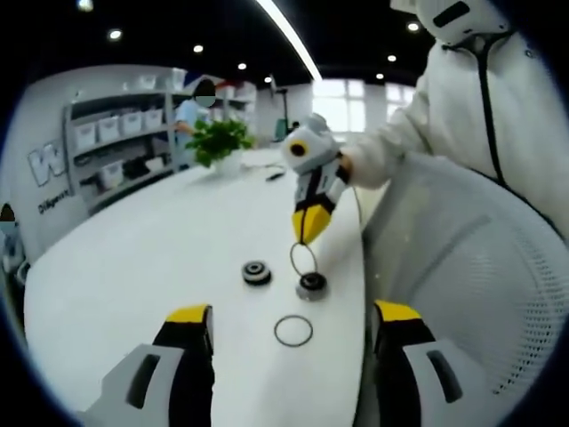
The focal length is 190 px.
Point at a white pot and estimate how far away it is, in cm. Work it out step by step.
Position in the image: (228, 166)
Edge pixels: (218, 173), (240, 159)
Apparent span = sqrt((240 - 218)**2 + (173 - 159)**2) = 26 px
Actual span ~ 12.8 cm
Depth = focal length * actual span / apparent span = 190 * 12.8 / 26 = 93.5 cm
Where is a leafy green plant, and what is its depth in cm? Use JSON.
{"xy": [214, 141], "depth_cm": 77.6}
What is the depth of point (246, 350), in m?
0.166
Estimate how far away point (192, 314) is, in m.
0.086
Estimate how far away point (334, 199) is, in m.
0.237
